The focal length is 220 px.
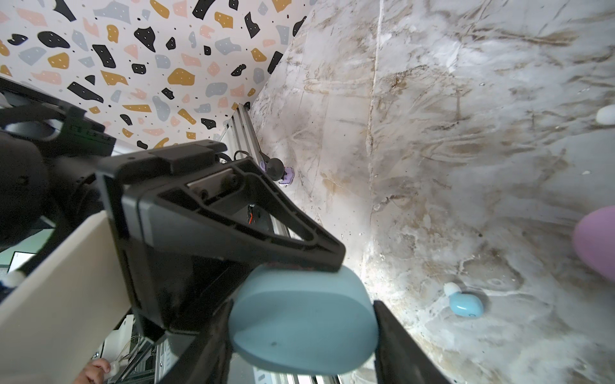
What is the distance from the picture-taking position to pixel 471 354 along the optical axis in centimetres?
16.5

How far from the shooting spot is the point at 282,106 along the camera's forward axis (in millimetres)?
454

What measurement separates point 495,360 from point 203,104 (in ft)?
2.28

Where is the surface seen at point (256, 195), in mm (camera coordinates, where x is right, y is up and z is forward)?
(-27, -3, 127)

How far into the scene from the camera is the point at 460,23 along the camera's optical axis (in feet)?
0.77

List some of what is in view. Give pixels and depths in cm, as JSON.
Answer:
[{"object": "blue earbud", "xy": [466, 304], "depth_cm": 16.4}, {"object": "closed blue charging case", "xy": [303, 319], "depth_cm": 8.0}]

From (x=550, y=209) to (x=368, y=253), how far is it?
0.15 m

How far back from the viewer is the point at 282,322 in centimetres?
8.0

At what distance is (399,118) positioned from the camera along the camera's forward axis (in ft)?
0.84

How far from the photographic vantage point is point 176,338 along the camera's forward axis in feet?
0.35

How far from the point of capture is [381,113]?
276 mm

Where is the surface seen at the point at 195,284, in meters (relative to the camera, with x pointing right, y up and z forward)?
(-0.060, -0.050, 0.120)

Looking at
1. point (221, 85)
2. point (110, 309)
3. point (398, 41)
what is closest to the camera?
point (110, 309)

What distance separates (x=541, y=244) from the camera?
0.15 m

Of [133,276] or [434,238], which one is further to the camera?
[434,238]

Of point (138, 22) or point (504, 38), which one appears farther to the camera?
point (138, 22)

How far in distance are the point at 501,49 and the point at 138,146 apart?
0.78 metres

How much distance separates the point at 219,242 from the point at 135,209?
0.04 meters
